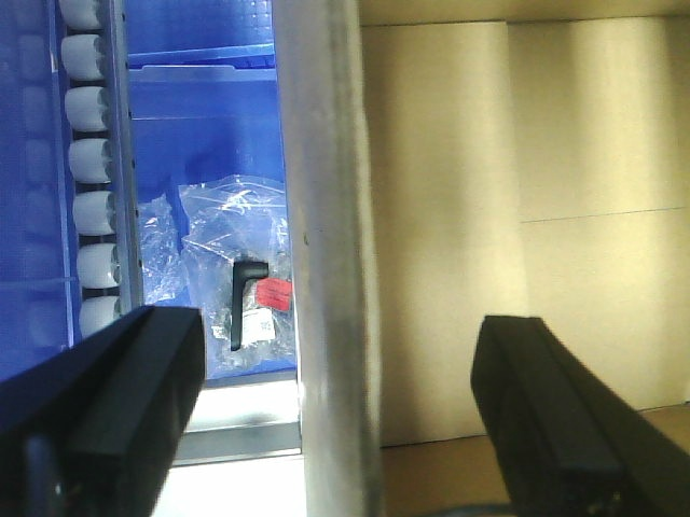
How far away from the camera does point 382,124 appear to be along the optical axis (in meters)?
0.337

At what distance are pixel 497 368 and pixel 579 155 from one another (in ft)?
0.962

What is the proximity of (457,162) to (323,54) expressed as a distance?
28.8cm

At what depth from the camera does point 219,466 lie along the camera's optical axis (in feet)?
1.134

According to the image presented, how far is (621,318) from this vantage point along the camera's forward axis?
0.350 m

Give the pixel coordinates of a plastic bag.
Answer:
(233, 269)

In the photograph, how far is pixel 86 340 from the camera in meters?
0.094

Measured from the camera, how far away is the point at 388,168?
335mm

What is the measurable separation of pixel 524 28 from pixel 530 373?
12.52 inches

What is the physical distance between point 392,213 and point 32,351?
0.717 feet

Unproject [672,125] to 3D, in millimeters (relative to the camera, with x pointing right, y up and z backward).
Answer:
(226, 73, -358)

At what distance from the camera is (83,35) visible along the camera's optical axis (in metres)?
0.355

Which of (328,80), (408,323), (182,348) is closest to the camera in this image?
(328,80)

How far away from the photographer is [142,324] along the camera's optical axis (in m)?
0.104

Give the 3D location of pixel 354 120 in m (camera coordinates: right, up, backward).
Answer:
(0.003, 0.014, -0.063)

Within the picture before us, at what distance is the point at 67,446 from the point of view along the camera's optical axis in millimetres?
72

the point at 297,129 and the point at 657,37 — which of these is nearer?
the point at 297,129

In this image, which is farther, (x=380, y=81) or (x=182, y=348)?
(x=380, y=81)
